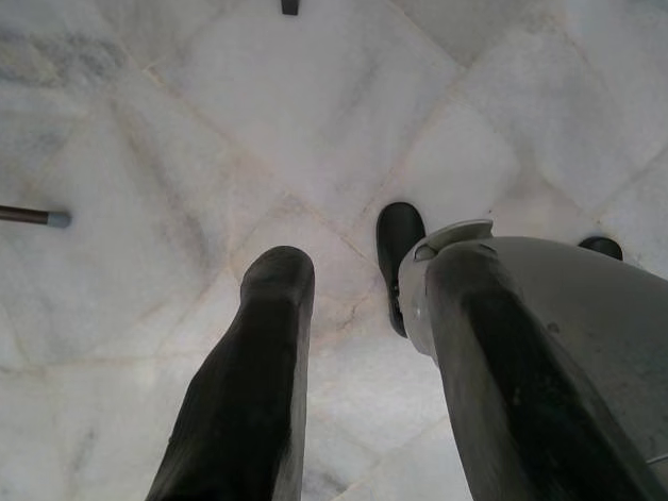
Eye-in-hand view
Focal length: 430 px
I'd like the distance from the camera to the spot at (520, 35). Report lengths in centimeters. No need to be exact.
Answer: roughly 56 cm
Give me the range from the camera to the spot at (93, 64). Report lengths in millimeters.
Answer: roughly 594 mm
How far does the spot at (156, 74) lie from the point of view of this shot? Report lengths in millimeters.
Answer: roughly 590 mm
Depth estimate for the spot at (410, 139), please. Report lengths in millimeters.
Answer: roughly 581 mm
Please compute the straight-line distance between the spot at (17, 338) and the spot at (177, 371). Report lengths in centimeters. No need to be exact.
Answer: roughly 25 cm
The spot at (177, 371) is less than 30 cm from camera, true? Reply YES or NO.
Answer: NO
